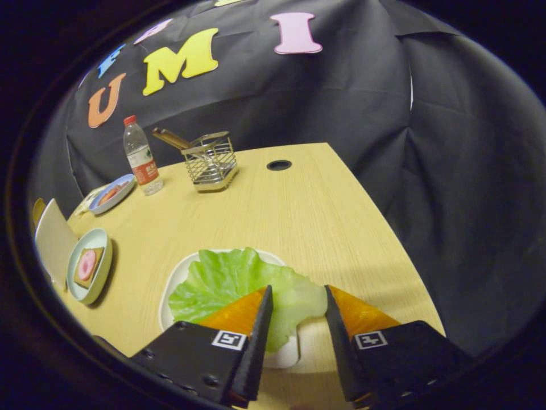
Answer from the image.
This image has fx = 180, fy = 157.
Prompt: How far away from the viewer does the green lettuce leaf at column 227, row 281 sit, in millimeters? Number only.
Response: 154

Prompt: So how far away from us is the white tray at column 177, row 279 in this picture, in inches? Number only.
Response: 6.7

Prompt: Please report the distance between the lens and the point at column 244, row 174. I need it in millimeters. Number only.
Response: 405

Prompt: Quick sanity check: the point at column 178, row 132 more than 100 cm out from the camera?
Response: nope

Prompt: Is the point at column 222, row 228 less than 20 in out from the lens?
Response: yep

